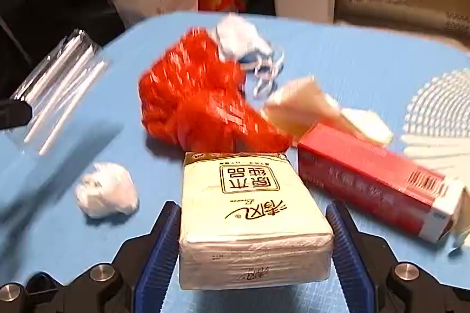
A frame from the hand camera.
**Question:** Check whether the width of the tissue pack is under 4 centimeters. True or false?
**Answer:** False

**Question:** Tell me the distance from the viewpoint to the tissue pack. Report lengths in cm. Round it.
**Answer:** 11 centimeters

